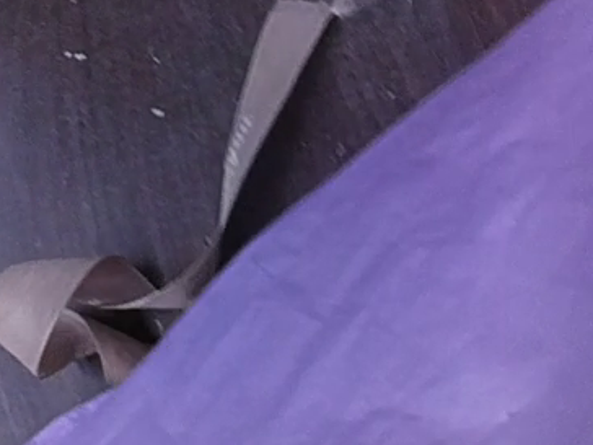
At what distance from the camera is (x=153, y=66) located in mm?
221

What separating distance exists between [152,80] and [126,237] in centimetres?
6.5

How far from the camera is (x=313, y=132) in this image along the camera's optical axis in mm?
208

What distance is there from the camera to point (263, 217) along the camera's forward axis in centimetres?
20.5

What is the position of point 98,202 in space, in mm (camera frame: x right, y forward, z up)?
(-80, 214, 8)

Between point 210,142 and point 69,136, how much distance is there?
64mm

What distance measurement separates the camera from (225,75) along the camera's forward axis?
0.216 m

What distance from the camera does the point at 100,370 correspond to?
0.204 meters

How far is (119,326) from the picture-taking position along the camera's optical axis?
0.630ft

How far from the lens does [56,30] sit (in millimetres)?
230

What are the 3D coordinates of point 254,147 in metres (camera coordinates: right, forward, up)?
(-0.015, 0.195, 0.027)

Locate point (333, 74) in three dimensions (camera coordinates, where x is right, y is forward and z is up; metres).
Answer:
(0.014, 0.211, 0.058)

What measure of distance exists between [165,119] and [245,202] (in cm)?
4.9

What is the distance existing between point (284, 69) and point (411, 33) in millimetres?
53

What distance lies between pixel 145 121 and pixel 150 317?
79mm

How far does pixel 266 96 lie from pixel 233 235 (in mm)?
53

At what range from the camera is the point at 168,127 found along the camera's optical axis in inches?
8.48

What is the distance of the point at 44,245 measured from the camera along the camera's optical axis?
21.5cm
